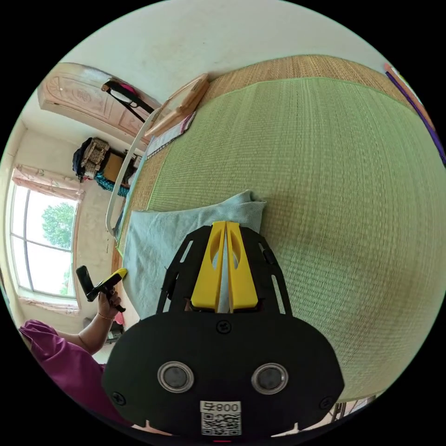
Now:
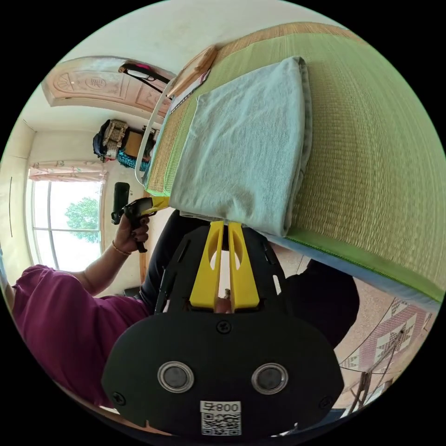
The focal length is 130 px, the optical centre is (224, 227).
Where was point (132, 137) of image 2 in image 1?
[112, 159]
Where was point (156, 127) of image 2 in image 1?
[137, 153]
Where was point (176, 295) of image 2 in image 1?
on the gripper
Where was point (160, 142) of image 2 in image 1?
[132, 198]
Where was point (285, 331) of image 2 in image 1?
on the gripper
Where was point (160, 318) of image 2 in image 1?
on the gripper
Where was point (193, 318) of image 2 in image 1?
on the gripper
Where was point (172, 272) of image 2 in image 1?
on the gripper
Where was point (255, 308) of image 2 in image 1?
on the gripper
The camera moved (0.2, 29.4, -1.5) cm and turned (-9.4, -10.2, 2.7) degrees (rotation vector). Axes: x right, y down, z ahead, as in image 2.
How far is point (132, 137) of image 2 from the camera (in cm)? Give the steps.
In image 1: (112, 159)
Lens distortion: too large to triangulate
Depth by eye ≈ 156.8 cm
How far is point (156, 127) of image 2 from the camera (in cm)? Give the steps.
In image 1: (137, 153)
Lens distortion: too large to triangulate
Depth by eye ≈ 161.2 cm
